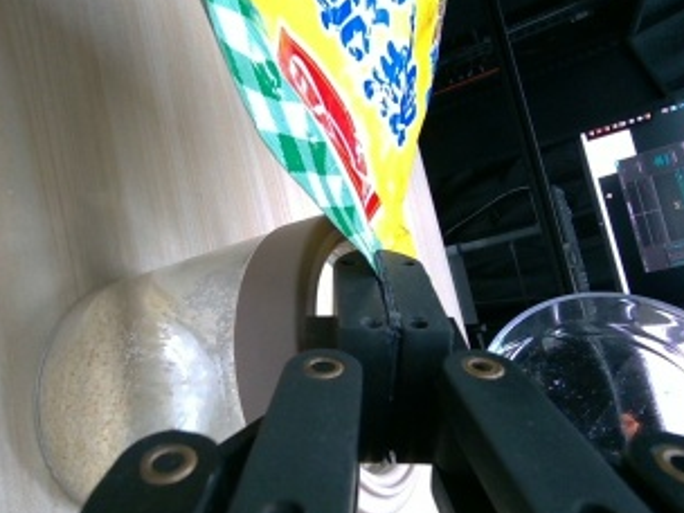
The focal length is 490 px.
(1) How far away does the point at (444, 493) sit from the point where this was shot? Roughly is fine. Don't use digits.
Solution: seven centimetres
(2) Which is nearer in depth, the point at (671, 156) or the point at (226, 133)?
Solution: the point at (226, 133)
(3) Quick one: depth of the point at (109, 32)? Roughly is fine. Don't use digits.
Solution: twenty centimetres
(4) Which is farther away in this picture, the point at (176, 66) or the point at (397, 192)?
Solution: the point at (176, 66)
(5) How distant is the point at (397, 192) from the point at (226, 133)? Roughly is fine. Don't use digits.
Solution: sixteen centimetres
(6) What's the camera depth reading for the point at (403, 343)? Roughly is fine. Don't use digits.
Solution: eight centimetres
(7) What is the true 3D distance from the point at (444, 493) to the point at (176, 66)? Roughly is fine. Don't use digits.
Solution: twenty-three centimetres
